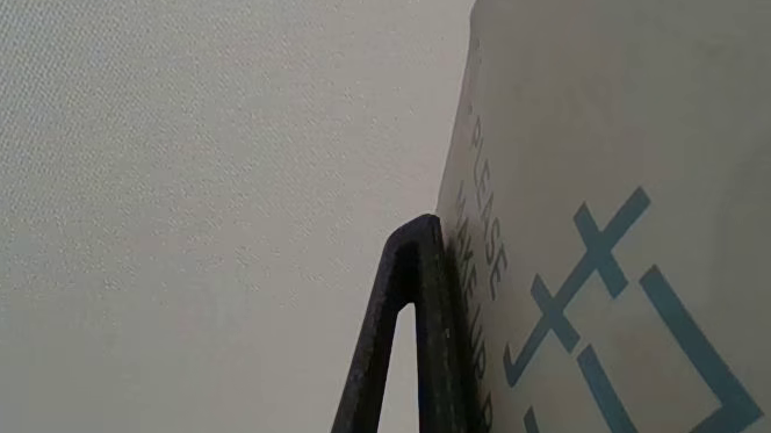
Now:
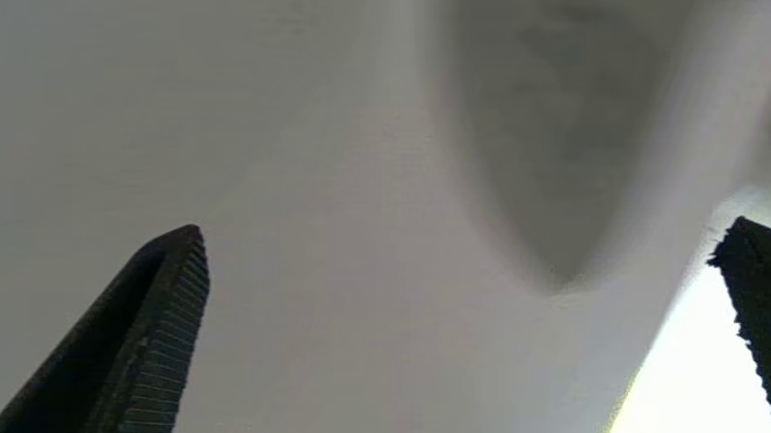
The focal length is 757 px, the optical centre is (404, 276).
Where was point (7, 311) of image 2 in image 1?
[207, 300]
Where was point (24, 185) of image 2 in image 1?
[252, 195]
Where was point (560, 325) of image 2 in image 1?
hidden
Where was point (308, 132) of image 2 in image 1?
[434, 180]
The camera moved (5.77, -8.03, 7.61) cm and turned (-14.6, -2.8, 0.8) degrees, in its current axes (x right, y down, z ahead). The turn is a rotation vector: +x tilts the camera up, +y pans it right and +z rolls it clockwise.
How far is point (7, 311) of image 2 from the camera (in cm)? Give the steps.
In image 1: (207, 300)
Lens distortion: small
Corrected for the turn = (207, 300) rotated by (14.6, 2.8, -0.8) degrees = (241, 108)
Parallax in x = 241 - 7 = 234 px
Pixels from centre = 241 - 404 = -163 px
Depth = (focal length * move right - pixels from centre * move ahead) / parallax = (757 * 5.77 - (-163) * 7.61) / 234 = (4367.89 - (-1240.43)) / 234 = 5608.32 / 234 = 24.0 cm
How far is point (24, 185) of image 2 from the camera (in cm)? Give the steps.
In image 1: (252, 195)
Lens distortion: small
Corrected for the turn = (252, 195) rotated by (14.6, 2.8, -0.8) degrees = (280, -6)
Parallax in x = 280 - 24 = 256 px
Pixels from centre = 280 - 404 = -124 px
Depth = (focal length * move right - pixels from centre * move ahead) / parallax = (757 * 5.77 - (-124) * 7.61) / 256 = (4367.89 - (-943.64)) / 256 = 5311.53 / 256 = 20.7 cm
